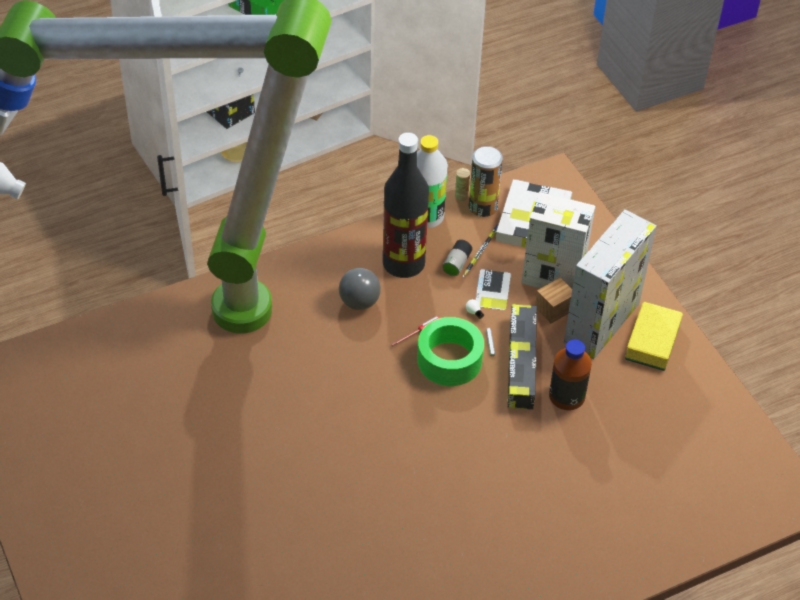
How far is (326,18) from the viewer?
7.187 feet

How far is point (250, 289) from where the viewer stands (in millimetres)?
2608

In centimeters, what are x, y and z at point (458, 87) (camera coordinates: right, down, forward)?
(14.0, -50.8, 372.7)

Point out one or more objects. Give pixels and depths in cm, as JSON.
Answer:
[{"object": "can", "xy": [485, 181], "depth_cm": 276.7}, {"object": "pen", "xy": [481, 250], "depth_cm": 278.1}]

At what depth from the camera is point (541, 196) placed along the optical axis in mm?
2644

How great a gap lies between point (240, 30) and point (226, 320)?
61.0 cm

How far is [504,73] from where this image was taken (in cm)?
412.8

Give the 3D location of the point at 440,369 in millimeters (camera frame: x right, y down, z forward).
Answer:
(67, 114, 2564)

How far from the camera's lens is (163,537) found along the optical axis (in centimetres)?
239.5

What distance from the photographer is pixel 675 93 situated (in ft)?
13.313

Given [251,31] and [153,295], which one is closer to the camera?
[251,31]

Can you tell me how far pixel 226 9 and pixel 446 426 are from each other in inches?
56.75

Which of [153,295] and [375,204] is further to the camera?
[375,204]

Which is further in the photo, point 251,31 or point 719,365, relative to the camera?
point 719,365

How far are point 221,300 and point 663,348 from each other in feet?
2.463

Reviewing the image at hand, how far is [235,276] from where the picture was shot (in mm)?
2551

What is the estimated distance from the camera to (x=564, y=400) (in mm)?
2548

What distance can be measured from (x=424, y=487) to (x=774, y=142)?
6.251ft
